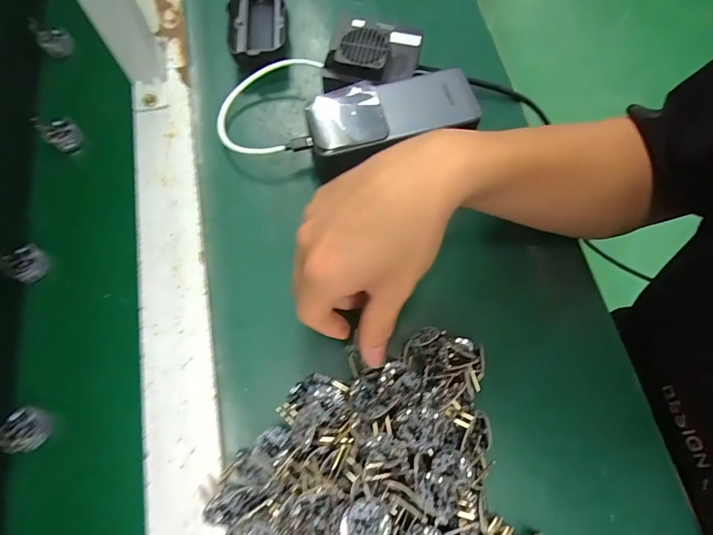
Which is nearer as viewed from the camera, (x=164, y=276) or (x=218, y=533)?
(x=218, y=533)

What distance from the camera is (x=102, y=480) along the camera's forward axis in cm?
30.7

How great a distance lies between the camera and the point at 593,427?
0.292 m

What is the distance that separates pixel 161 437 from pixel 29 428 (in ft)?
0.300

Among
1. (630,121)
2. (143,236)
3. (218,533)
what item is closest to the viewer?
(218,533)

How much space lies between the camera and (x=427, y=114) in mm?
313

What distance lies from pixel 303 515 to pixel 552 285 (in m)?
0.241

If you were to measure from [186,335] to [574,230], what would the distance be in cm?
29.8

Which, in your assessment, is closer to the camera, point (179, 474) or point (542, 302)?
point (179, 474)

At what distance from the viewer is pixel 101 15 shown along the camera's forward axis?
31.1 cm

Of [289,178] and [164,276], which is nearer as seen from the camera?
[164,276]

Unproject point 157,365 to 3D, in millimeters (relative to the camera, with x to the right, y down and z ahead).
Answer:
(-143, 70, 294)

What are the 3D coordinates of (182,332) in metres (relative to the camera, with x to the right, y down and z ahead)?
(-0.127, 0.048, 0.301)

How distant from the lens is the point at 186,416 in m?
0.283

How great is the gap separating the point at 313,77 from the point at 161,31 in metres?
0.159

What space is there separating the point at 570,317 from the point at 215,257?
0.922 ft

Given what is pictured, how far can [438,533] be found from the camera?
8.73 inches

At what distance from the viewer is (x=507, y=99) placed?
372 mm

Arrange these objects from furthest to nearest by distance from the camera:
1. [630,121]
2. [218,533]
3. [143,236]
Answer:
[143,236] > [630,121] > [218,533]

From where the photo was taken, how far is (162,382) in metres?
0.290

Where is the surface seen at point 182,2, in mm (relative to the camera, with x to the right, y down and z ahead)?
(-171, -260, 402)

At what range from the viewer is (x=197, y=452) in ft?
0.904

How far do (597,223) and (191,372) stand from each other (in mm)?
314
